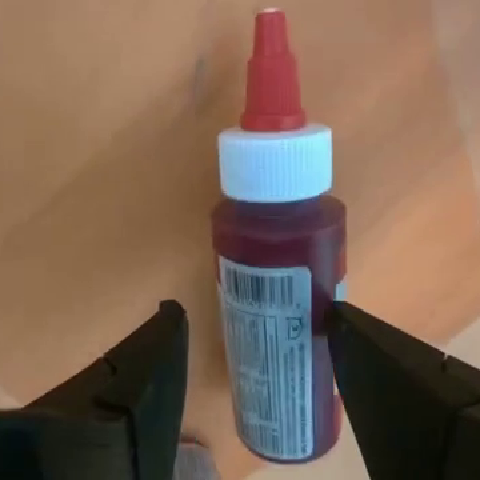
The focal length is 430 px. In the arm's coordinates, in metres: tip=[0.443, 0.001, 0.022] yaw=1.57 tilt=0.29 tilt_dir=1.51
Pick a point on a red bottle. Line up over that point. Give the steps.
Red bottle: at (276, 254)
Where the gripper would land: (259, 315)
Gap right in the image: about 0.000 m
Gap up in the image: about 0.020 m
Image right, in the arm's axes = (cos(yaw), sin(yaw)) = (cos(1.57), sin(1.57)) = (0.001, 1.000)
Image up, in the arm's axes = (-sin(yaw), cos(yaw)) = (-1.000, 0.001)
Move = gap right * image right + gap up * image up = 0.000 * (0.001, 1.000) + 0.020 * (-1.000, 0.001) = (-0.020, 0.000) m
New position = tip + move = (0.443, 0.001) + (-0.020, 0.000) = (0.423, 0.001) m
Distance to move = sqrt((-0.020)^2 + 0.000^2) = 0.02000 m
Lined up to begin with (within 0.02 m)? 0.02000 >= 0.02, so no
